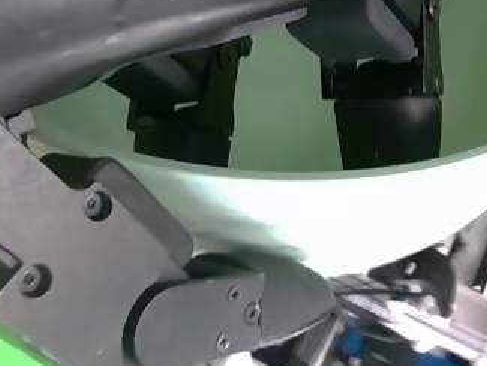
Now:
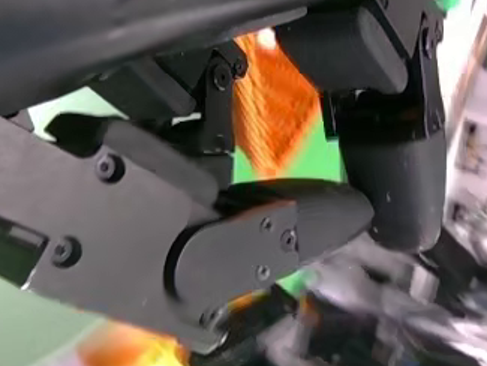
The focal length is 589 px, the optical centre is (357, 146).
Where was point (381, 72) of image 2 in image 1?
moved
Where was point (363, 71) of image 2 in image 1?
moved
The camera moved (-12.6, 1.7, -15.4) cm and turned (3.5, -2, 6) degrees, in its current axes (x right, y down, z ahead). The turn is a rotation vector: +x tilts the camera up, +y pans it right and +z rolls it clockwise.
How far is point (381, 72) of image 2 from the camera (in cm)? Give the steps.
In image 1: it moved, so can't triangulate
Depth by eye ≈ 12.2 cm
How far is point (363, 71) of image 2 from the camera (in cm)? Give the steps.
In image 1: it moved, so can't triangulate
Depth by eye ≈ 12.2 cm
